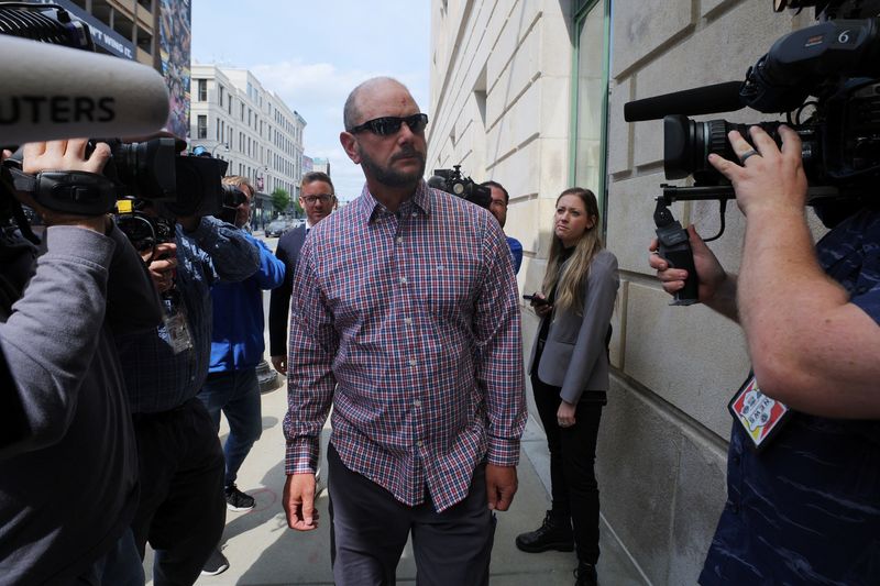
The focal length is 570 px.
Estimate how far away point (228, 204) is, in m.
3.225
